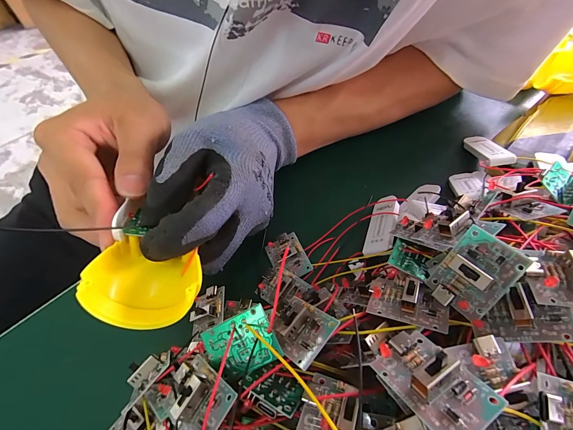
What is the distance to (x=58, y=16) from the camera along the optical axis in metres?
0.284

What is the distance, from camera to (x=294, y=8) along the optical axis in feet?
0.634

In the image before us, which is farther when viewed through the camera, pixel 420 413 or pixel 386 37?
pixel 386 37

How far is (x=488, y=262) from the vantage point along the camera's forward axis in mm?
120

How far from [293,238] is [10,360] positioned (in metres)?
0.204

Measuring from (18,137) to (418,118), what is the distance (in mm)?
1915

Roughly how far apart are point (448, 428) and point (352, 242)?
0.486 ft

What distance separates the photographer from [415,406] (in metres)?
0.092

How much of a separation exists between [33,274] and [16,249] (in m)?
0.045

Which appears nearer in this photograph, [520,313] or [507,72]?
[520,313]

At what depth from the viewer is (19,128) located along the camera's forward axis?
1538 millimetres

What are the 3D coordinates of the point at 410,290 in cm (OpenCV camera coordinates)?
(5.8, 3.5, 13.4)

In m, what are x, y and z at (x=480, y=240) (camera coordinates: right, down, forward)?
(0.083, 0.011, 0.123)

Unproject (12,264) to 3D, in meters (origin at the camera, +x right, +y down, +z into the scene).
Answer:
(-0.332, 0.060, 0.366)

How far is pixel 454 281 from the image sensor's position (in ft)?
0.417

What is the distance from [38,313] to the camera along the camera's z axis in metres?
0.212

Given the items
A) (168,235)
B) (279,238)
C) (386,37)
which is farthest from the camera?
(279,238)

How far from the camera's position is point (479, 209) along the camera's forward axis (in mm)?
158

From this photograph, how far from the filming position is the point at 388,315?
13.3 cm

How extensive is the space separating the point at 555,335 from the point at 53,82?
2.370 meters

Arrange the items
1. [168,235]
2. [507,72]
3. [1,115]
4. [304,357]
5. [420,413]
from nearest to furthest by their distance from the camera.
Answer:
[420,413] < [304,357] < [168,235] < [507,72] < [1,115]

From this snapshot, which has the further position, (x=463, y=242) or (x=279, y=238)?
(x=279, y=238)

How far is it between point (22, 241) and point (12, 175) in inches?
52.69
